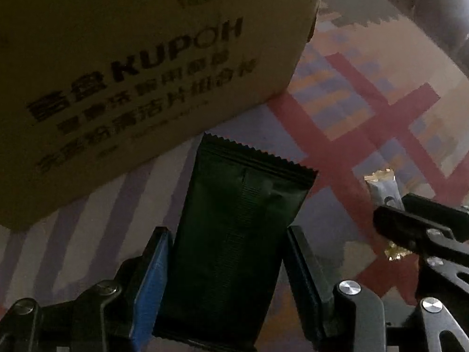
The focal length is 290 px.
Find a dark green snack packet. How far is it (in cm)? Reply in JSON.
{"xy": [244, 196], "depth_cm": 12.1}
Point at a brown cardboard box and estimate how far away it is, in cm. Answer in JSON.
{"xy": [111, 20], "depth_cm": 8.6}
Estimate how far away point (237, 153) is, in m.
0.127
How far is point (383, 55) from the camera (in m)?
0.268
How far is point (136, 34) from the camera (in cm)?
9.8
